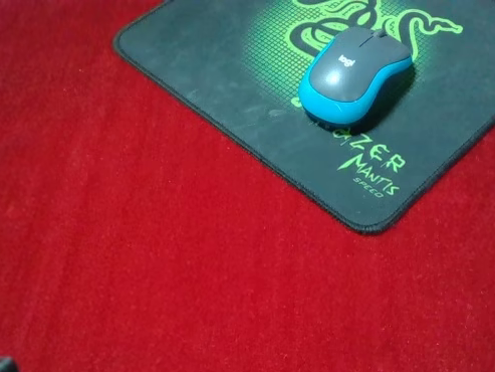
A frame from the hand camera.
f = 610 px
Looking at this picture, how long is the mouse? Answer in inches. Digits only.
3.2
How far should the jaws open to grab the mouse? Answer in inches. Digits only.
2.0
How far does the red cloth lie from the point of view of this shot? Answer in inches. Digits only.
14.5
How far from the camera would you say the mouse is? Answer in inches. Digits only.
16.5
